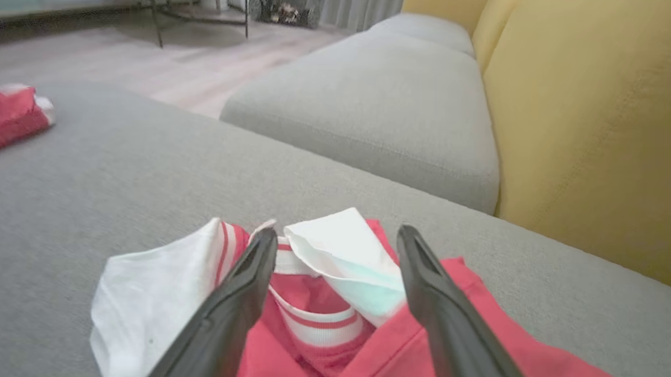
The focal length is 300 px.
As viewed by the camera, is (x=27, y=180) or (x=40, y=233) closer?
(x=40, y=233)

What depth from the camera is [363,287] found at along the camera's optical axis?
0.151 m

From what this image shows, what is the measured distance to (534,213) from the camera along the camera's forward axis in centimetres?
45.9

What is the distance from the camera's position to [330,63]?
2.539 feet

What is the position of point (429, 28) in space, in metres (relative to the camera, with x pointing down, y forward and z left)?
(-0.923, 1.783, -0.543)

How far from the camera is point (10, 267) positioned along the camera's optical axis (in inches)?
7.31

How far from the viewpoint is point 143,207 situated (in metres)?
0.247

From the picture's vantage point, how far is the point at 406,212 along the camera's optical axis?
314 mm

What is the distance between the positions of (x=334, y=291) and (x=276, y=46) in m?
2.456

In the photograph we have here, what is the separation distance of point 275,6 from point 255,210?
10.718 feet

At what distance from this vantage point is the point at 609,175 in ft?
1.236

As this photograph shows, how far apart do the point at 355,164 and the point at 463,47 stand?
1312 millimetres

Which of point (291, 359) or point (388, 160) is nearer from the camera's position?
point (291, 359)

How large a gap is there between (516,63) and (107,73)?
1.693m

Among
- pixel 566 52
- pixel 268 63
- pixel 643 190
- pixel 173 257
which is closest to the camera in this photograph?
pixel 173 257

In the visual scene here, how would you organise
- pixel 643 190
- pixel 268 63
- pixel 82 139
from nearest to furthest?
1. pixel 82 139
2. pixel 643 190
3. pixel 268 63

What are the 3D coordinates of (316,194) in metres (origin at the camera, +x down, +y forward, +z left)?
(0.007, 0.307, 0.019)

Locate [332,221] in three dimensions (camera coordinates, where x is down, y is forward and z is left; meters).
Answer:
(0.021, 0.188, 0.002)

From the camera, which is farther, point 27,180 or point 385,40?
point 385,40

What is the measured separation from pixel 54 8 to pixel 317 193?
7.818ft

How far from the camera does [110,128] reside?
1.148 ft

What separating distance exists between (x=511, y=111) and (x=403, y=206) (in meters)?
0.536

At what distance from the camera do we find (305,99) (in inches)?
23.01
